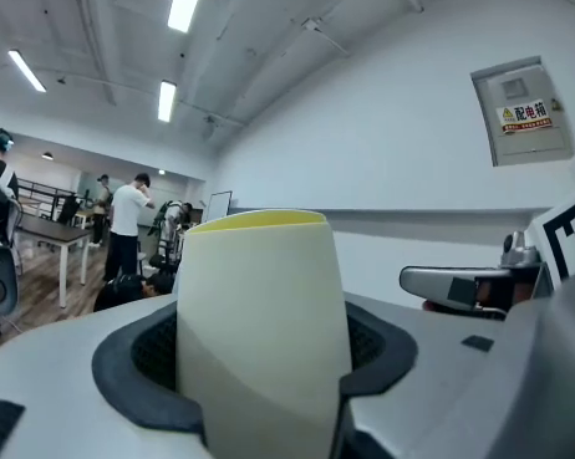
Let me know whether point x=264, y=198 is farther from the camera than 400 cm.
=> no
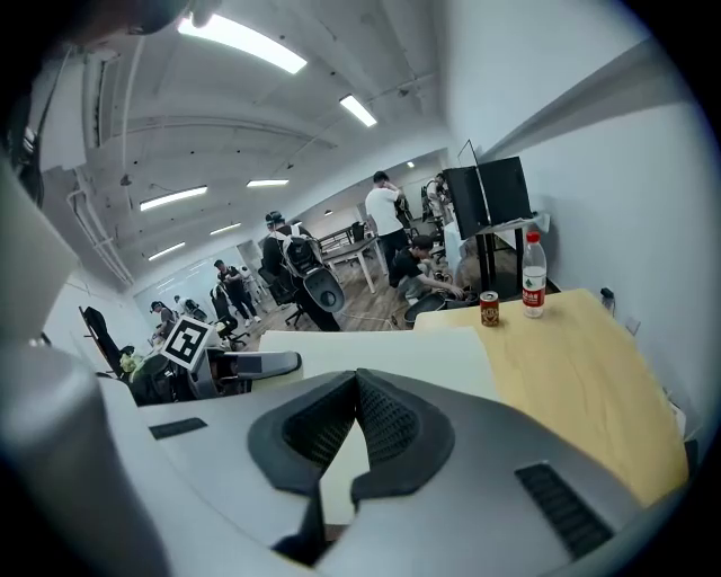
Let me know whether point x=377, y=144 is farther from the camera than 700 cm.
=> no
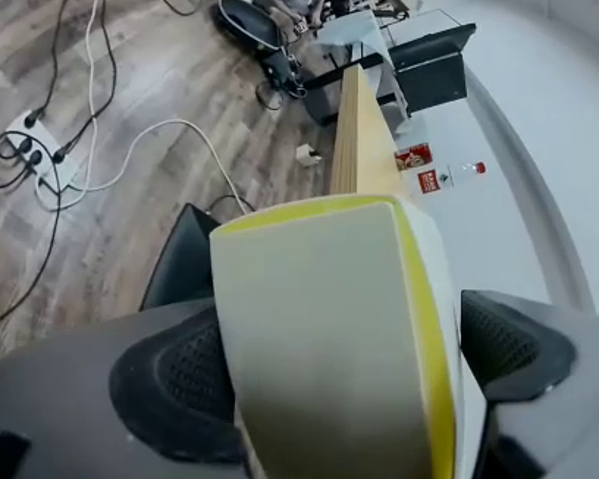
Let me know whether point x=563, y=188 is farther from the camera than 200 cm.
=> no
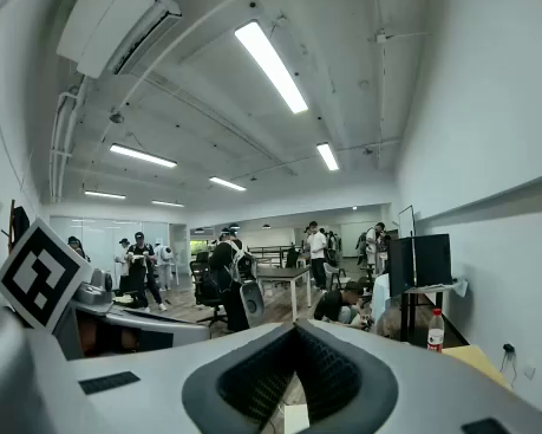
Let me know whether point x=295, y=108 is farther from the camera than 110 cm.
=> yes
